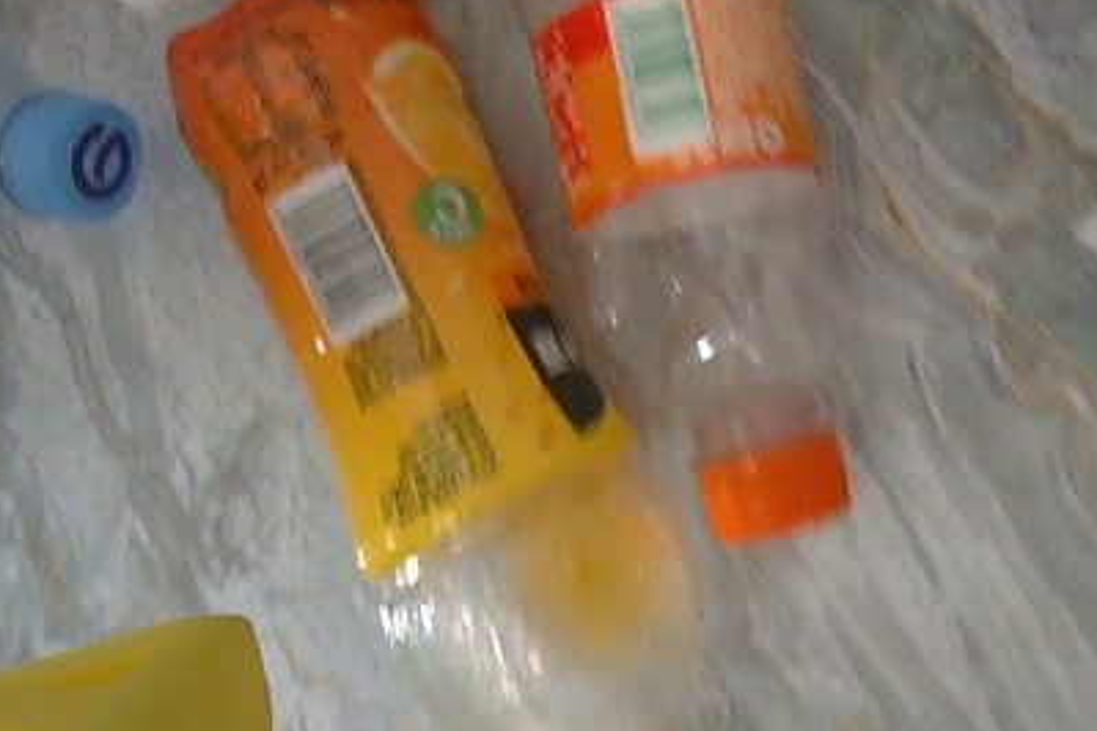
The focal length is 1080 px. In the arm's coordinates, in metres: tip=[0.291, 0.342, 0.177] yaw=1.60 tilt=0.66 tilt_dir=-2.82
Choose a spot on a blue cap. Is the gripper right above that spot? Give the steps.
Blue cap: at (67, 149)
Where the gripper would land: (845, 532)
Gap right in the picture ≈ -0.176 m
Gap up in the picture ≈ 0.091 m
Picture right, in the arm's axes = (cos(yaw), sin(yaw)) = (cos(1.60), sin(1.60)) = (-0.029, 1.000)
Picture up, in the arm's axes = (-sin(yaw), cos(yaw)) = (-1.000, -0.029)
Move = gap right · picture right + gap up · picture up = -0.176 · (-0.029, 1.000) + 0.091 · (-1.000, -0.029) = (-0.086, -0.179) m
Goal = tip + move = (0.291, 0.342) + (-0.086, -0.179) = (0.205, 0.163) m
Length of the move = √((-0.086)² + (-0.179)²) = 0.199 m
Lined up (within 0.02 m)? 0.199 ≥ 0.02, so no
